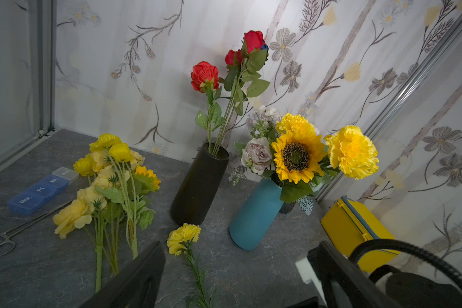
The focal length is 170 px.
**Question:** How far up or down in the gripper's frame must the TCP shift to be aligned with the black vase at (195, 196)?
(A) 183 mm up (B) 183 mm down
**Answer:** B

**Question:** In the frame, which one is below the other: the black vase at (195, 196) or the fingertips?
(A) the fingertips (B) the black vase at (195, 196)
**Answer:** A

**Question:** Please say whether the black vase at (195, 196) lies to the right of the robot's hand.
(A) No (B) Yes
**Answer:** A

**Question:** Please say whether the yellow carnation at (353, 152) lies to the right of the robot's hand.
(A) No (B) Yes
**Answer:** B

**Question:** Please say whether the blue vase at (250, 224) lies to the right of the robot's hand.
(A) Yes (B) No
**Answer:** A

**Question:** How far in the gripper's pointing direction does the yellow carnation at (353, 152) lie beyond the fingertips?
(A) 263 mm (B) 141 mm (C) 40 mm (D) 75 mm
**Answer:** B

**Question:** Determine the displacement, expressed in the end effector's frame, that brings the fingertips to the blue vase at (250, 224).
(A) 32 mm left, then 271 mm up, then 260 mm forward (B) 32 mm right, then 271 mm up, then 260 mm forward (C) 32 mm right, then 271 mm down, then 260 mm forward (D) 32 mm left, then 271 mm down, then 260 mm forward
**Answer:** C

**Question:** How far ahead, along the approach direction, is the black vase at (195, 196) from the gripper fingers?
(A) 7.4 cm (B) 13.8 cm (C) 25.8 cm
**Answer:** C

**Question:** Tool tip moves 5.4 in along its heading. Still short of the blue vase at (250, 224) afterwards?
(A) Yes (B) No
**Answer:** A

